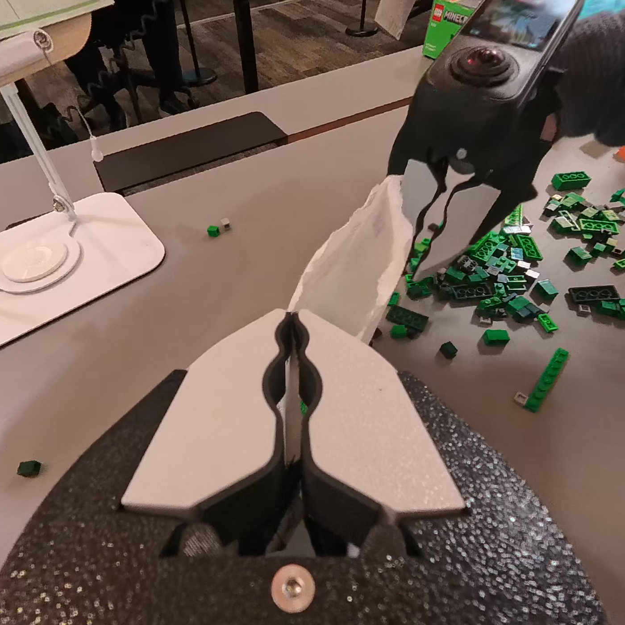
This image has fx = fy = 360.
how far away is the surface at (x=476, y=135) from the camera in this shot about 0.169 meters
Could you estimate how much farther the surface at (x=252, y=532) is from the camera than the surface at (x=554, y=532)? about 0.148 meters
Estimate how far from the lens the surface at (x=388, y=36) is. about 2.901 meters
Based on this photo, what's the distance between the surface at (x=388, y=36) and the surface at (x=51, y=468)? about 3.500 meters
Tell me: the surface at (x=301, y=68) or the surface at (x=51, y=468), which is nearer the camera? the surface at (x=51, y=468)
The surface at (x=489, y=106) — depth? about 0.159 meters
